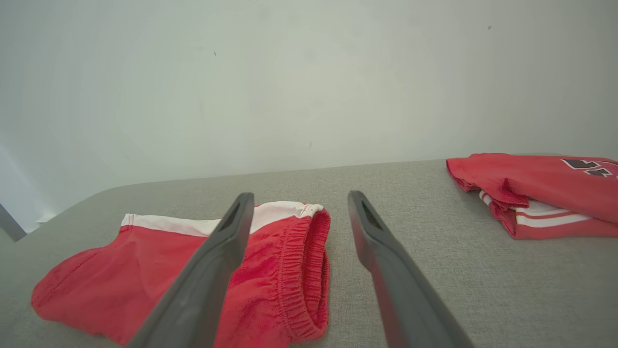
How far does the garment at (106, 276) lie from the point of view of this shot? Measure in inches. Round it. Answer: 10
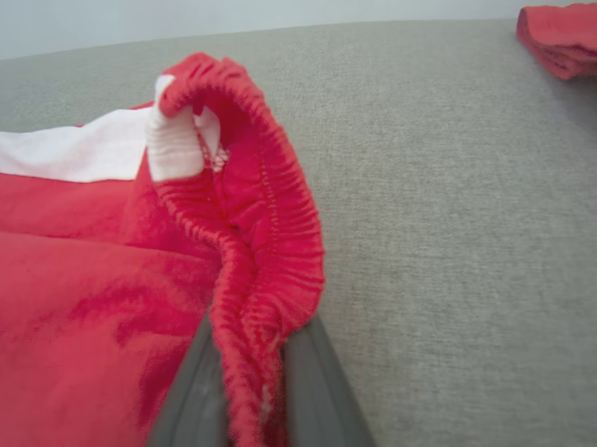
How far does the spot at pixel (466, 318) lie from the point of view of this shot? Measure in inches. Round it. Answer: 4
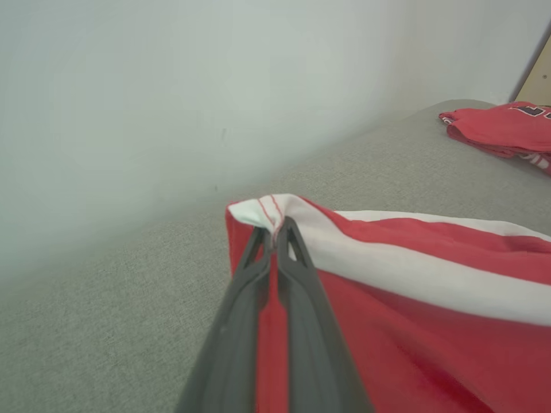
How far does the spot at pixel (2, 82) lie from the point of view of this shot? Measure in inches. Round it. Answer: 10
